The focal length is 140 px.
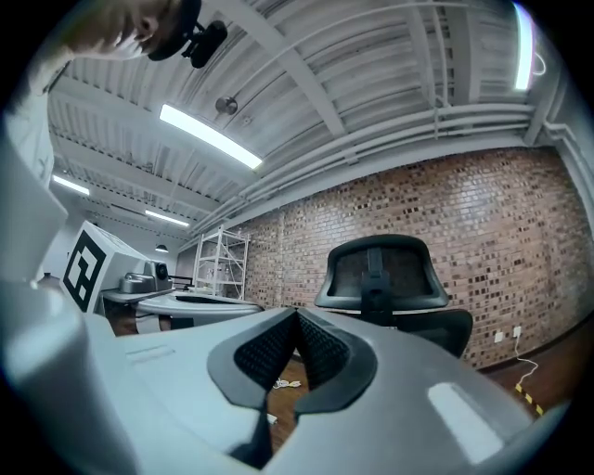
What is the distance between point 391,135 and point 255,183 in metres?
1.959

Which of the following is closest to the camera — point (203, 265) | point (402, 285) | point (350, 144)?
point (402, 285)

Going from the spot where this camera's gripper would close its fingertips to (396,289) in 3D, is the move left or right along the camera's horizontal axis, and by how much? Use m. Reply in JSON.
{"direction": "right", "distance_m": 0.247}

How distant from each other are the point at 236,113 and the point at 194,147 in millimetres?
728

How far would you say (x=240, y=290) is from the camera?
2.478 meters

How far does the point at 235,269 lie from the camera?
2.752 m

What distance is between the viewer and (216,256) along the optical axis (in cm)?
210.2

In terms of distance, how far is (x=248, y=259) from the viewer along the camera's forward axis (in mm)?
2609

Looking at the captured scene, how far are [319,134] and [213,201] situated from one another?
2968 millimetres

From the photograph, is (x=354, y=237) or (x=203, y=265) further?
(x=203, y=265)

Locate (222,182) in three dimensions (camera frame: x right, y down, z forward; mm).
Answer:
(-1587, -1176, 2618)

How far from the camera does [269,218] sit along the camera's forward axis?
2.530 meters

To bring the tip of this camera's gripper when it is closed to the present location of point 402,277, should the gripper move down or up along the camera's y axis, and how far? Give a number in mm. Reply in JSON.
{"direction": "down", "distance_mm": 44}

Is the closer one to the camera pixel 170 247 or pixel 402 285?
pixel 402 285

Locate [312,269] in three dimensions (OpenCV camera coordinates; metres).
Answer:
(0.180, 0.397, 1.759)

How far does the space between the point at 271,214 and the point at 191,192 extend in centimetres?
216.5

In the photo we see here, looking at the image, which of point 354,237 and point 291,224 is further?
point 291,224

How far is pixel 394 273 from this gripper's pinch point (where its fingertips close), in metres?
0.317

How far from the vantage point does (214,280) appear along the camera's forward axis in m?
1.995

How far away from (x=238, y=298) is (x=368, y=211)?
2654 millimetres

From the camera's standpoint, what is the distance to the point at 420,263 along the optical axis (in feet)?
0.944

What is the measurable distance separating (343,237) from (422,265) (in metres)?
1.359

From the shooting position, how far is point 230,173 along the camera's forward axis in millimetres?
2004

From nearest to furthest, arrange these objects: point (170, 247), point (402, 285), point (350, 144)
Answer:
point (402, 285), point (350, 144), point (170, 247)

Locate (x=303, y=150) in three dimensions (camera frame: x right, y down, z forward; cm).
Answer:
(7.4, -134.2, 194.2)

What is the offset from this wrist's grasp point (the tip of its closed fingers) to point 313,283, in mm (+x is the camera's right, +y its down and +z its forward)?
(196, 511, 1599)

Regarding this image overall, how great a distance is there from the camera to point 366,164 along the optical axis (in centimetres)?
165.3
